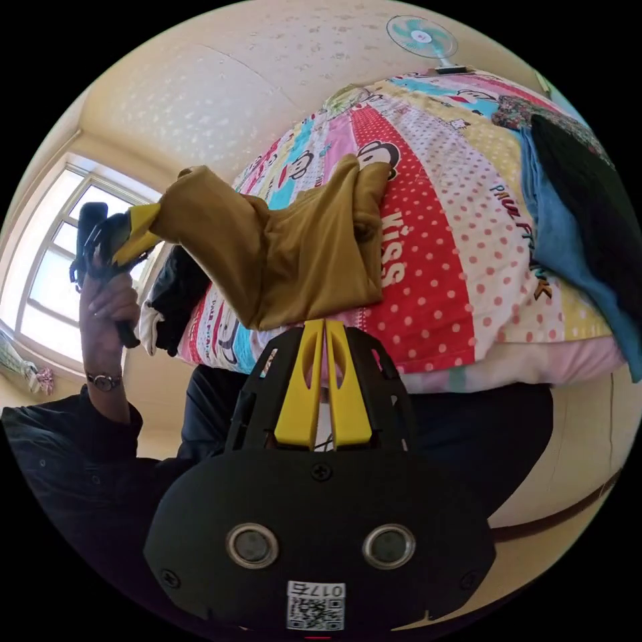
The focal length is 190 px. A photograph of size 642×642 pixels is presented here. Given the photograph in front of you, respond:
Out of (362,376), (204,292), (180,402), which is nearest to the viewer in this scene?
(362,376)

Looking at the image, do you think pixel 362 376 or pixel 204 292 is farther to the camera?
pixel 204 292

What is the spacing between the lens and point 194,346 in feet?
1.702

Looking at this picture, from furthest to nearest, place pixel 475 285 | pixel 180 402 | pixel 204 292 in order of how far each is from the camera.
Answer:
pixel 180 402
pixel 204 292
pixel 475 285

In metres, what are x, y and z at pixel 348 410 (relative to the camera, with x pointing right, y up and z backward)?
(0.010, -0.032, -0.068)

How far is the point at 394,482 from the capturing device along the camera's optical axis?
0.040 metres

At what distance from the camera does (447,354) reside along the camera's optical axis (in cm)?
13.8

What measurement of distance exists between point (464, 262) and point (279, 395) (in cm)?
18.5

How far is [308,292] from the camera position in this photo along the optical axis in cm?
21.9

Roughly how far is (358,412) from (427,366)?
0.115 meters

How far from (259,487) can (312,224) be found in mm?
259

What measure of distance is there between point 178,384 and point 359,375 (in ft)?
5.619

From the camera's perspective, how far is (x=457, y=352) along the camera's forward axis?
132mm

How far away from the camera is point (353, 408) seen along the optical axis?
0.224 ft

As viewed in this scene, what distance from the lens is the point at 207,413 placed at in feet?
1.370

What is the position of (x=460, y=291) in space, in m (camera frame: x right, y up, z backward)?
(0.121, 0.030, -0.137)

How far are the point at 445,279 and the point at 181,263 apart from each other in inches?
28.03

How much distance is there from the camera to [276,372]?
0.082 m

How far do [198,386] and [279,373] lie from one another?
0.566 metres

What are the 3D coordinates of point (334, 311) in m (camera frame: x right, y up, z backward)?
(0.014, 0.017, -0.208)

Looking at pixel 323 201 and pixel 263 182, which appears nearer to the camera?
pixel 323 201

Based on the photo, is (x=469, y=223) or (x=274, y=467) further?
(x=469, y=223)

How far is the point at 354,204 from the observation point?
214mm
